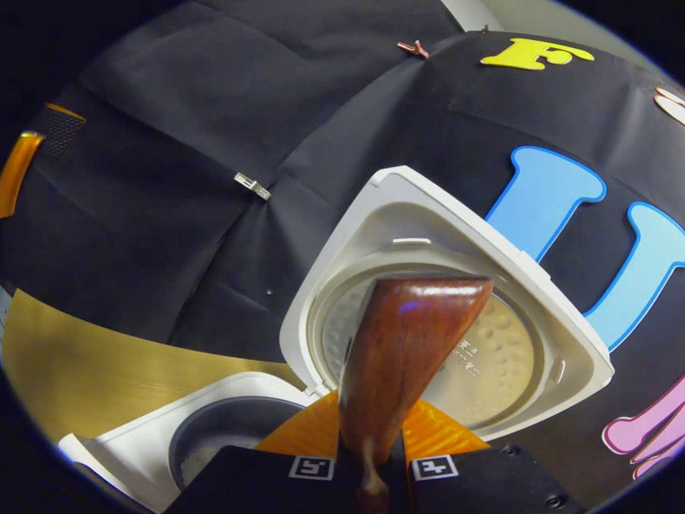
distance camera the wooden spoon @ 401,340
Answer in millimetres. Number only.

64

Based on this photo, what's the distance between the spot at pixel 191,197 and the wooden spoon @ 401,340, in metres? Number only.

0.568

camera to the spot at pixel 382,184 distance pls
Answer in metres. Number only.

0.141

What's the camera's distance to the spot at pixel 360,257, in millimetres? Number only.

168

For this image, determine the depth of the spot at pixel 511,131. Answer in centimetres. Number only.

32.8

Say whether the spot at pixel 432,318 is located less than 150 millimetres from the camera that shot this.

yes

